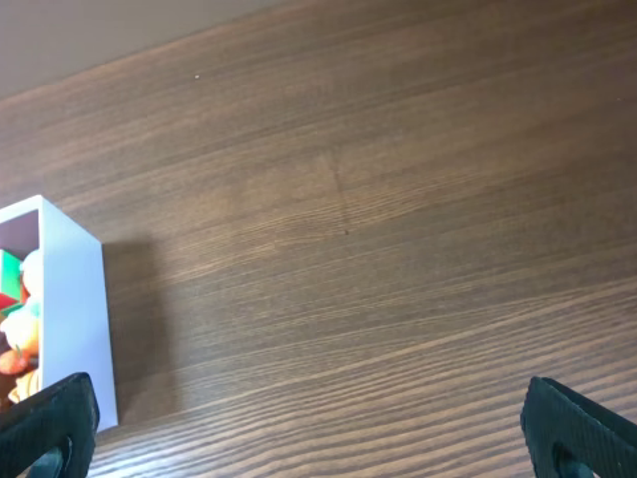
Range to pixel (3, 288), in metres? 0.383
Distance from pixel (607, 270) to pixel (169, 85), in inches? 20.8
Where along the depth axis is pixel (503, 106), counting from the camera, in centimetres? 44.8
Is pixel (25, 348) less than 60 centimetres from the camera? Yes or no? yes
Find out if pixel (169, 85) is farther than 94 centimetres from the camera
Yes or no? no
